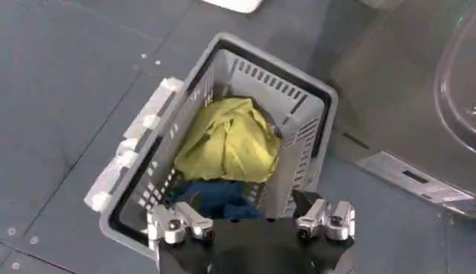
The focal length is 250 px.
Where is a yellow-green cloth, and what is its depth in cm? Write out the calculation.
Location: (228, 151)
Opposite edges: (226, 179), (229, 98)
Apparent size = sqrt((229 - 226)**2 + (179 - 98)**2) = 81 px
True size ~ 18.1 cm
Depth = focal length * true size / apparent size = 250 * 18.1 / 81 = 55.9 cm
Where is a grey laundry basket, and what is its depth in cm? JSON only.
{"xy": [235, 71], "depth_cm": 57.8}
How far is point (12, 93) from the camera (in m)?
0.58
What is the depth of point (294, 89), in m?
0.55
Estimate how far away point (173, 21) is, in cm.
74.7
